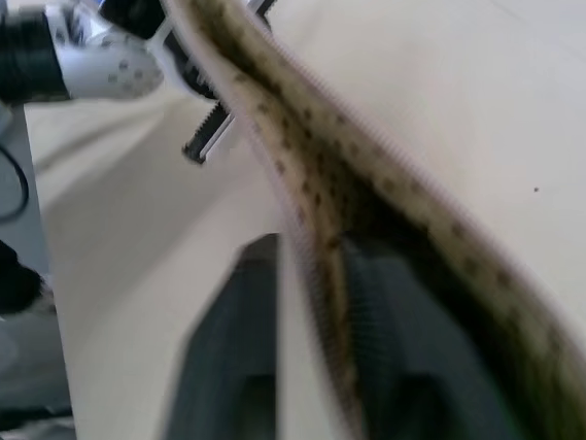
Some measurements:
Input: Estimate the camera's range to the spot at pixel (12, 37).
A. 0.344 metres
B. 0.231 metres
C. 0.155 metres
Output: B
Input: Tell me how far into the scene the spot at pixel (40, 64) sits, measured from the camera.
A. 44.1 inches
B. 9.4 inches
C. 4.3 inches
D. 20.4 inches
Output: B
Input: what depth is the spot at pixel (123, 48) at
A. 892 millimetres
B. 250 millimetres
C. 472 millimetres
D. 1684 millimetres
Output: B
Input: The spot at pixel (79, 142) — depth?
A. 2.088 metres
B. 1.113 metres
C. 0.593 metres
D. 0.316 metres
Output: D
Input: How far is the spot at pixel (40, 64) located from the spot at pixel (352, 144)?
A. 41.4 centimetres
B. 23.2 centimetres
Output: B
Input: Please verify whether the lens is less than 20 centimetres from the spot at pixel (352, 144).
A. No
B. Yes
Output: B
